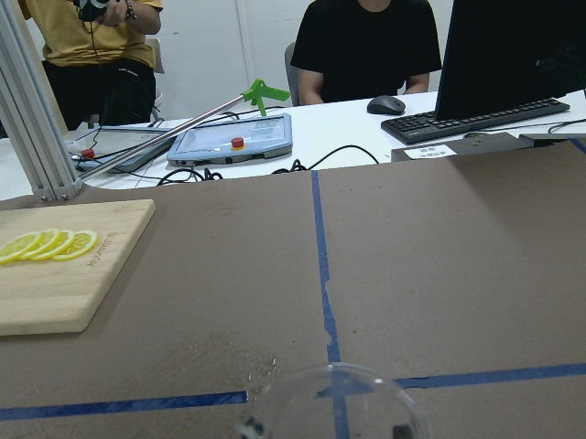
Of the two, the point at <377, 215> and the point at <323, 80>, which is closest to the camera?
the point at <377, 215>
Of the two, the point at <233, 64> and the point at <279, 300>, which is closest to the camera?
the point at <279, 300>
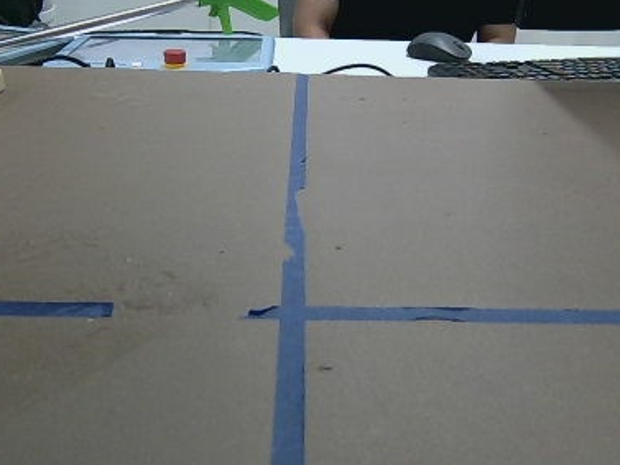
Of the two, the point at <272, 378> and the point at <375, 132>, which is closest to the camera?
the point at <272, 378>
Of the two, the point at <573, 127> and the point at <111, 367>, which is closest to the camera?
the point at <111, 367>
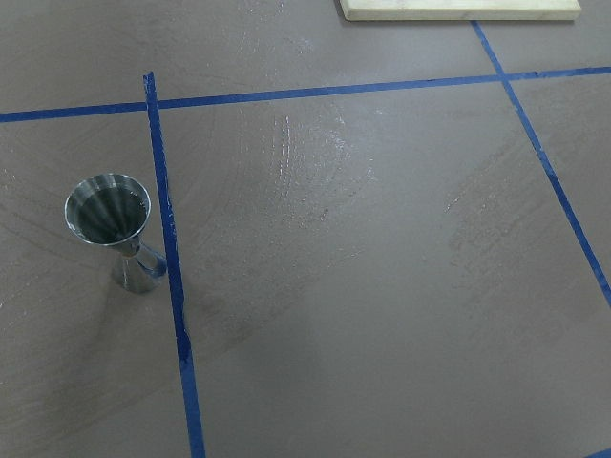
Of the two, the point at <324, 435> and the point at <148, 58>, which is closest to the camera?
the point at <324, 435>
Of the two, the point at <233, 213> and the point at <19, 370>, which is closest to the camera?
the point at <19, 370>
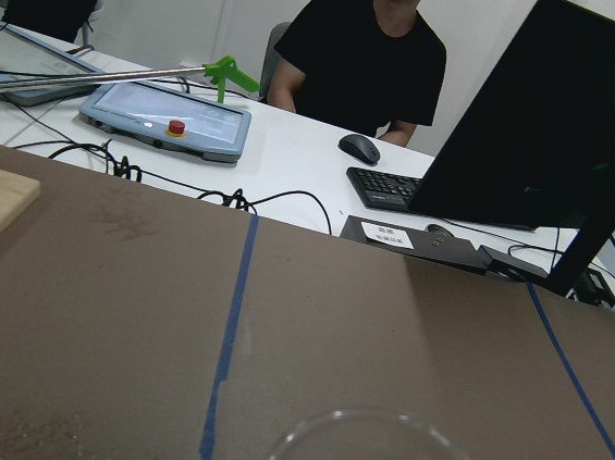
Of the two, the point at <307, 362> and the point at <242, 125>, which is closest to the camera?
the point at <307, 362>
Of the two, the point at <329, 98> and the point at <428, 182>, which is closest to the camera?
the point at <428, 182>
